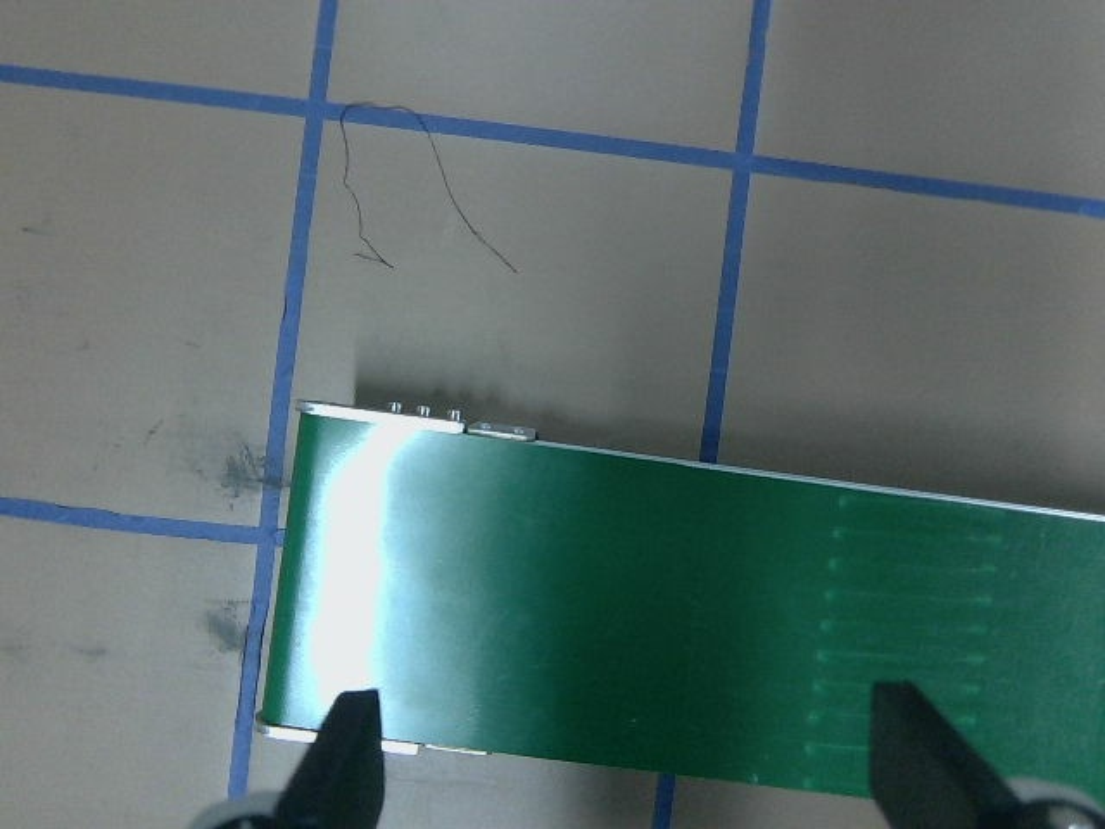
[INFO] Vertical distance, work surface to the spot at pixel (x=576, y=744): 0.070 meters
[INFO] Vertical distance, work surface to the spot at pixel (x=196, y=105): 0.000 meters
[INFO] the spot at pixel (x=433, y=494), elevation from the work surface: 0.068 meters
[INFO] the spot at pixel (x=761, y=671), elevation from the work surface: 0.069 meters
